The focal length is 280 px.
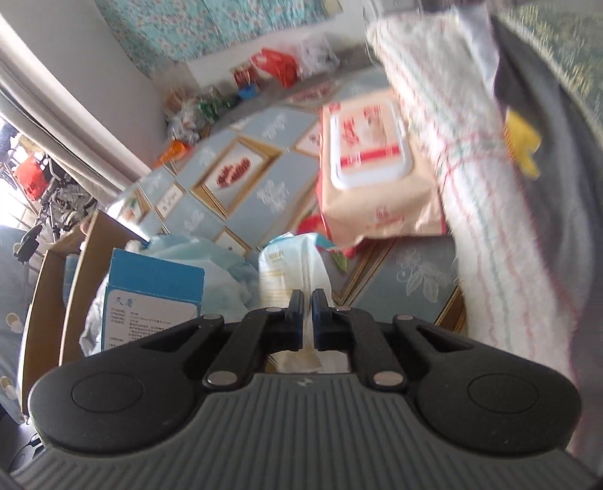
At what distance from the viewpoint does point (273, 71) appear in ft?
4.53

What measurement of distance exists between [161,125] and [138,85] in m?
0.33

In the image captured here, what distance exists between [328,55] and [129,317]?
1.56m

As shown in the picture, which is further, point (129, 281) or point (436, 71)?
point (436, 71)

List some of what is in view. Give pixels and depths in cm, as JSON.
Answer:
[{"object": "patterned table", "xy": [411, 279], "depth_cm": 21.8}, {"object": "folded striped towel", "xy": [490, 189], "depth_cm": 16.9}]

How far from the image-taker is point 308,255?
0.14 metres

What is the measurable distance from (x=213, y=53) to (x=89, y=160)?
0.96 meters

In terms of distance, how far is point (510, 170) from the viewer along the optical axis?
0.17 meters

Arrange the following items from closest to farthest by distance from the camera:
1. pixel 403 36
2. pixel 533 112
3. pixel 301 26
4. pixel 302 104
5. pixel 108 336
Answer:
pixel 108 336 → pixel 533 112 → pixel 403 36 → pixel 302 104 → pixel 301 26

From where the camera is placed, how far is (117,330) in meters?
0.14

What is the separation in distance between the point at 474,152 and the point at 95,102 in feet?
5.56

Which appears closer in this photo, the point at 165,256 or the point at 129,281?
the point at 129,281

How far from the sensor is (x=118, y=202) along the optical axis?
0.56 m

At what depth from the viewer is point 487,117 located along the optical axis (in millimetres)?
190

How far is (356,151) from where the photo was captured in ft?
0.79

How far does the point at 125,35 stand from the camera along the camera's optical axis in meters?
1.16

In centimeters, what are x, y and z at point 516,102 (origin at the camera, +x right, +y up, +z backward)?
(19.3, 11.7, -18.2)

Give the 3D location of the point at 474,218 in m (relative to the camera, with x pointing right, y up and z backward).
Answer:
(0.116, 0.008, -0.167)
